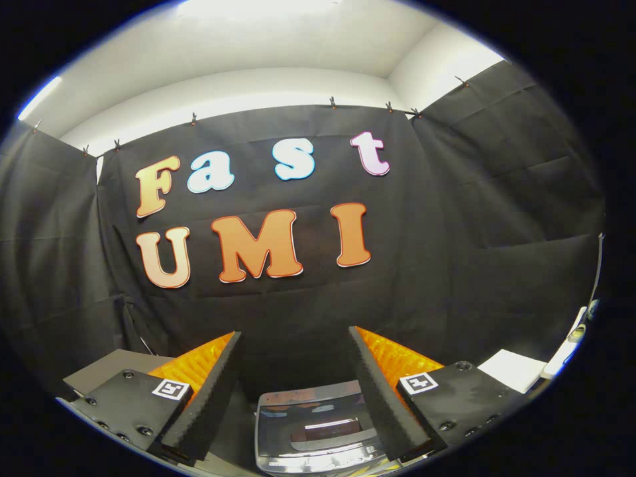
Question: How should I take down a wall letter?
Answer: Hold it by its edges and peel it away gently so it doesn't bend or tear.

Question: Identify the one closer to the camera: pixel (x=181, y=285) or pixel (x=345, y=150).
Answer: pixel (x=181, y=285)

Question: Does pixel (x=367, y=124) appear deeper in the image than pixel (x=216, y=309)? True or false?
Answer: True

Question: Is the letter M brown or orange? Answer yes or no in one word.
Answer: Yes

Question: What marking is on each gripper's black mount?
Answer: Each mount has a square black-and-white marker on it.

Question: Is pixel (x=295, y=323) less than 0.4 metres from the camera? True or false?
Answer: False

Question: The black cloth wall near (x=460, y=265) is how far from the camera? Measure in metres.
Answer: 0.956

